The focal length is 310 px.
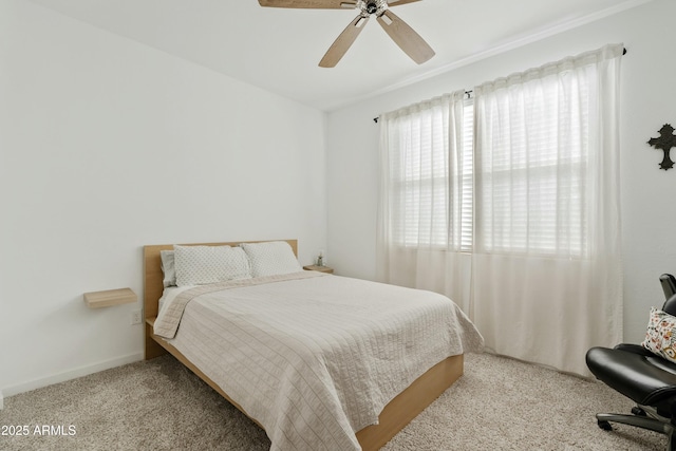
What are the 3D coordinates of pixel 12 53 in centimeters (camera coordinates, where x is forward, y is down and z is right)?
(205, -115, -217)

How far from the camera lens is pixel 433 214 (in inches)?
121

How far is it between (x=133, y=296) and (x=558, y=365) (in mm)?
3254

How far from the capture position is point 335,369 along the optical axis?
4.43 feet

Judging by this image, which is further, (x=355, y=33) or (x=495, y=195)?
(x=495, y=195)

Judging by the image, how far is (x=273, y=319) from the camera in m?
1.70

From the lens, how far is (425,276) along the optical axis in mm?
3135

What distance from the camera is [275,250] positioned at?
3211mm

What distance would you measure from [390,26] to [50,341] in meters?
3.14

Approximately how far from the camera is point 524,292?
98.6 inches

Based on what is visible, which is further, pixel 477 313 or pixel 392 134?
pixel 392 134

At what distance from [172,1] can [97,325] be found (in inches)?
96.0

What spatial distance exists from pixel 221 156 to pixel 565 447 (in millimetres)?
3351

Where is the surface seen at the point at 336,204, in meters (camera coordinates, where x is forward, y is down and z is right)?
(4.10, -0.28, -0.02)

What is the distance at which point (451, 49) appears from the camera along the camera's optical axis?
106 inches

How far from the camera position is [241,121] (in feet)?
10.8

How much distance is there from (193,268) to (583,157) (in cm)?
314

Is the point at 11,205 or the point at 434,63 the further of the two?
the point at 434,63

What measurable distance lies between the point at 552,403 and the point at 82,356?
329 cm

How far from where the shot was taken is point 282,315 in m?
1.78

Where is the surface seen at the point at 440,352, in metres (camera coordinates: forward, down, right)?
(1.98, 0.81, 0.66)

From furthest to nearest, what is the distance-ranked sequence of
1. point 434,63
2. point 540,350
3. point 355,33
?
point 434,63 → point 540,350 → point 355,33

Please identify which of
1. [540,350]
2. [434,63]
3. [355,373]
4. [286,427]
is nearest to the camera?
[286,427]
